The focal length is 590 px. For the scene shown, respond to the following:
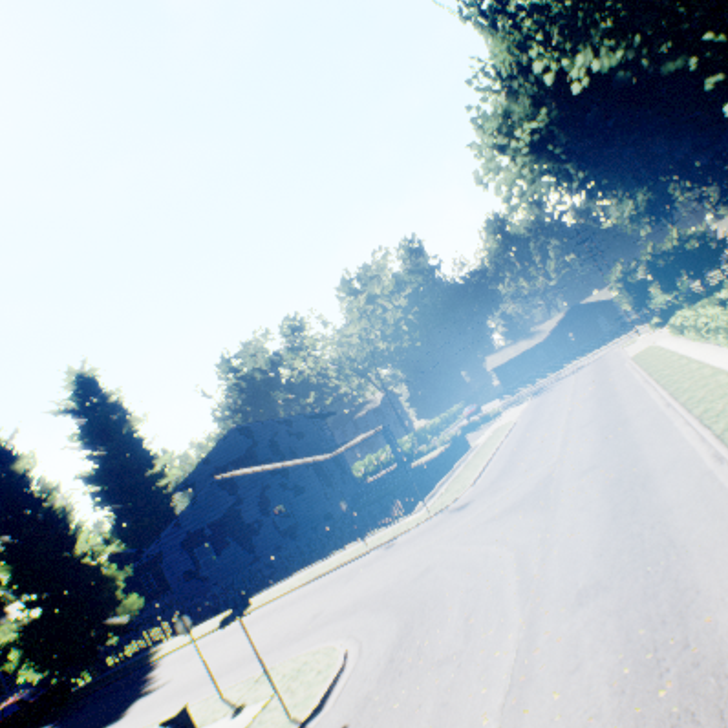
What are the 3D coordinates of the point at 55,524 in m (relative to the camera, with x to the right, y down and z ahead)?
(-17.28, 9.14, 35.96)

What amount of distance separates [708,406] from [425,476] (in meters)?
17.8

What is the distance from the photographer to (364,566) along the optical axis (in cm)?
2206

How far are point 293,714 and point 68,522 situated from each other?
28.9 m

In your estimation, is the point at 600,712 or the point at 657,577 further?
the point at 657,577

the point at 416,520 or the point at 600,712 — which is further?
the point at 416,520

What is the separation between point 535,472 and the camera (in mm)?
20619

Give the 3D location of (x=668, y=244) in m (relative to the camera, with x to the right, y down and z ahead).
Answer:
(27.68, -10.78, 49.83)

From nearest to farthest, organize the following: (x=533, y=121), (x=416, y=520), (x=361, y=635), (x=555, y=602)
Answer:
(x=555, y=602) → (x=361, y=635) → (x=533, y=121) → (x=416, y=520)

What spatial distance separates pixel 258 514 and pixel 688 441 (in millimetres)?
27745

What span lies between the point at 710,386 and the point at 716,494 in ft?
29.4

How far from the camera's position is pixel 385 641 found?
12.7 m

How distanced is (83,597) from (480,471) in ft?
78.0

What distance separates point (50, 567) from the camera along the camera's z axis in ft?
114

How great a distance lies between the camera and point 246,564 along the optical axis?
1430 inches

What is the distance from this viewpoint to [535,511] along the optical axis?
15.7m

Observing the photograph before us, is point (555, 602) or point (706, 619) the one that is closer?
point (706, 619)

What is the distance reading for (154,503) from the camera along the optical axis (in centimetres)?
6086

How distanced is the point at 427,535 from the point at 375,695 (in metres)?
10.8

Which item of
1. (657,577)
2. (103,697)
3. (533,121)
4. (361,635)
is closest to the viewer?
(657,577)

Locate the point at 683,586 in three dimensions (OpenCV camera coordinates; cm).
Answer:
(449, 312, 778)

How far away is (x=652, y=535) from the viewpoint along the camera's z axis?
9.95 metres

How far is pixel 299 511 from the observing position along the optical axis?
36386mm
